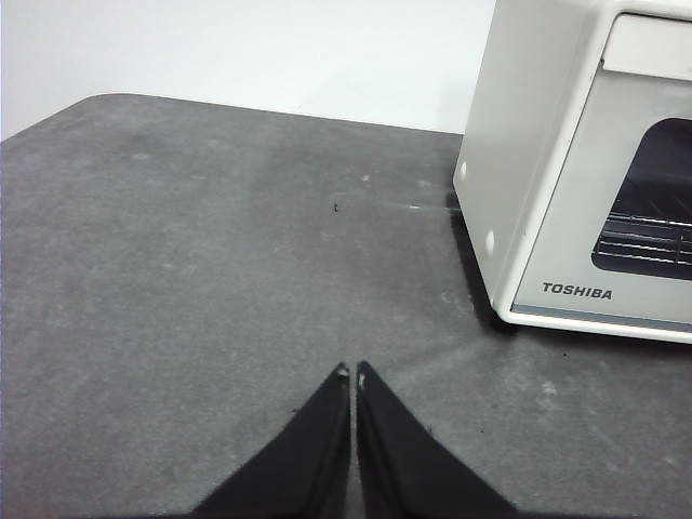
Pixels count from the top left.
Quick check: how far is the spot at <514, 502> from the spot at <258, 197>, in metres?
0.332 meters
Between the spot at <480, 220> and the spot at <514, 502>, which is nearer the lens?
the spot at <514, 502>
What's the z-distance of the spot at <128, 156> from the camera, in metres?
0.510 meters
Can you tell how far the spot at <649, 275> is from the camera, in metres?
0.280 meters
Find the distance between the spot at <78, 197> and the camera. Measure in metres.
0.425 meters
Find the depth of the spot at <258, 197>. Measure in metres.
0.461 meters
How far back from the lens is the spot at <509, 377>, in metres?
0.297 meters
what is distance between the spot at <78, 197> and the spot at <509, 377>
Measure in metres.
0.377 meters
